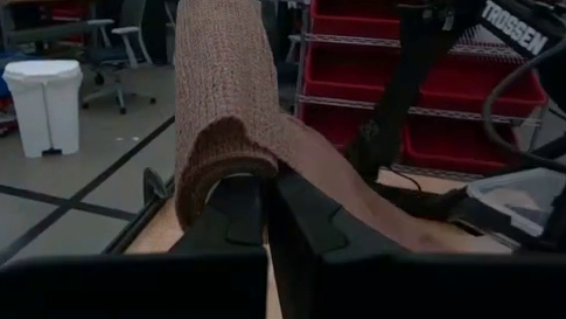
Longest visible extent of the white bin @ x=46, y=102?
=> 660 mm
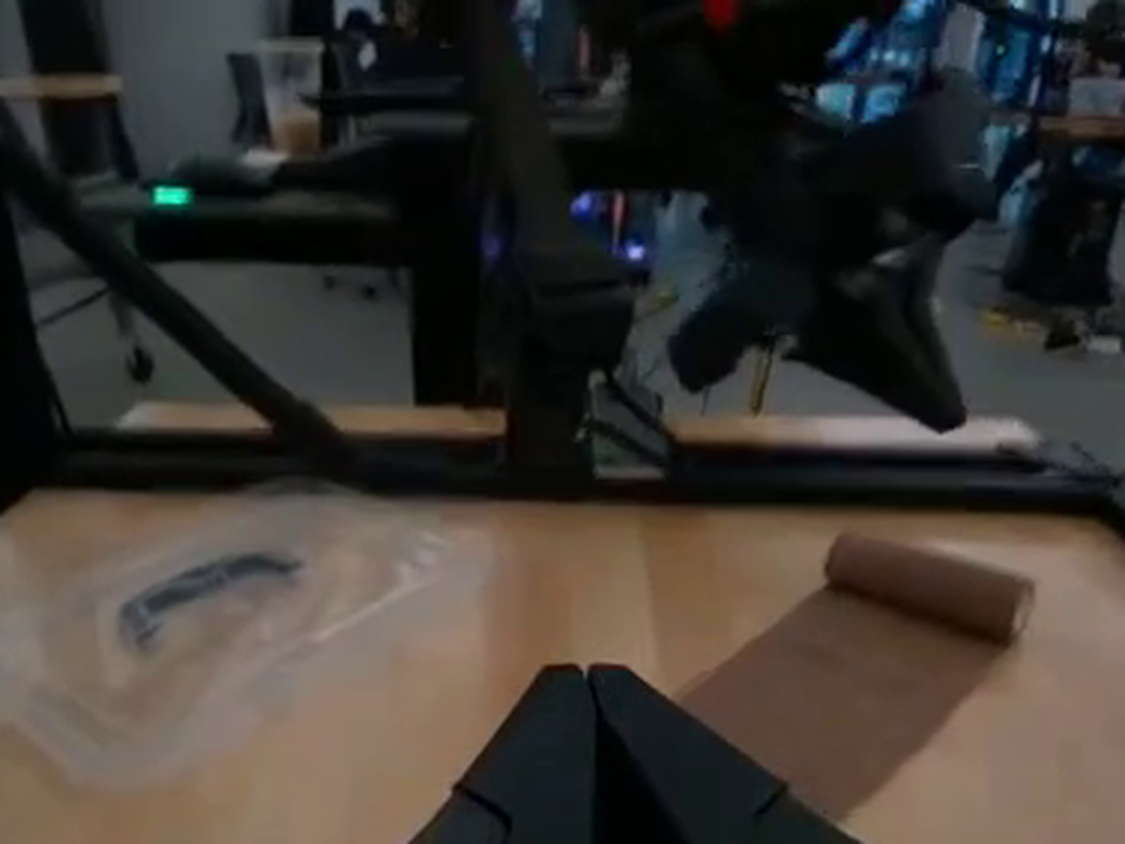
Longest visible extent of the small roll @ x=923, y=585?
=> 104 mm
